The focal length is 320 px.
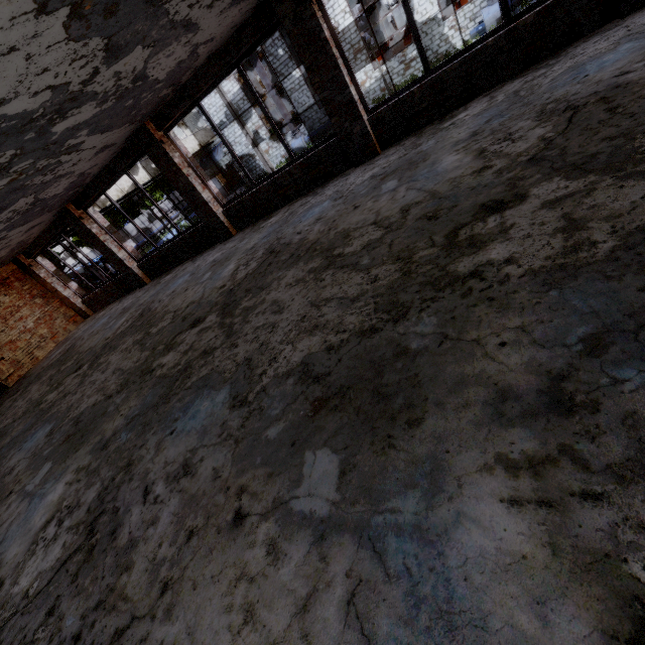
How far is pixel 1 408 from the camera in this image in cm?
937

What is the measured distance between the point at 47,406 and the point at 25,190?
4.29 metres

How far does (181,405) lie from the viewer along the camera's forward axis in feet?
11.5

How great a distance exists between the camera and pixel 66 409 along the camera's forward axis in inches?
227

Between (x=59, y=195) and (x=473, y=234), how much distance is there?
10.1 m

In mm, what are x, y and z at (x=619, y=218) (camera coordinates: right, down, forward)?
(1939, -682, 2107)

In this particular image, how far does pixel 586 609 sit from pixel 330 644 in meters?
0.95

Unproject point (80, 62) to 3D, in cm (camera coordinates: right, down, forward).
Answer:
(-272, -291, 362)

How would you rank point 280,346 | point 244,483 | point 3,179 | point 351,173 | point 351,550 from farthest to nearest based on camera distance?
point 351,173 > point 3,179 > point 280,346 > point 244,483 > point 351,550

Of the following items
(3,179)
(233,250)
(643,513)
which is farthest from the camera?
(233,250)

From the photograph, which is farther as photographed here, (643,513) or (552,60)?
(552,60)

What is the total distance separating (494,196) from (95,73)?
498 cm

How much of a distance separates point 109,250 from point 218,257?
204 inches

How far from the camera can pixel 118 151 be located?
8352 millimetres

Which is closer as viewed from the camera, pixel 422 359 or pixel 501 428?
pixel 501 428

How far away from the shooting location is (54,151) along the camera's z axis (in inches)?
215

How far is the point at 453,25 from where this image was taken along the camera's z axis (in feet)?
62.8

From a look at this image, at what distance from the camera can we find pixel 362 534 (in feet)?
5.12

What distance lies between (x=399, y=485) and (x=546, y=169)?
310cm

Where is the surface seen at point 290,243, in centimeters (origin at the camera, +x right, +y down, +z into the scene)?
(-56, -139, 566)

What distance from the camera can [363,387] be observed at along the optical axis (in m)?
2.25

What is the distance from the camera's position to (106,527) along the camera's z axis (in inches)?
106

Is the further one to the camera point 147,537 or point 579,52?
point 579,52
